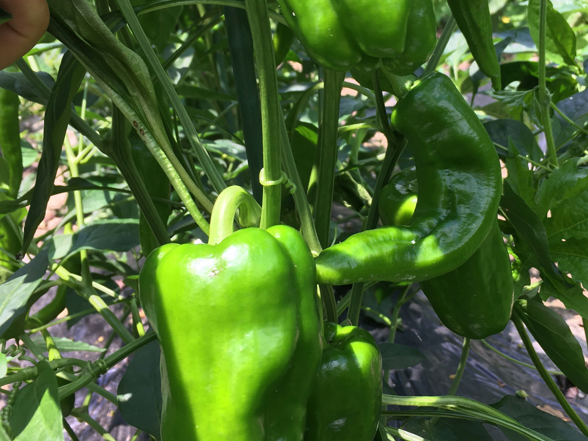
The camera sees the green bell pepper seen at (233, 361) at a depth of 26.1 centimeters.
The camera sees the curved green chili pepper seen at (438, 200) at a depth of 33.7 centimeters.
The camera sees point (229, 402) at a depth of 26.3 centimeters.
The camera sees point (257, 382) at a depth of 26.2 centimeters.
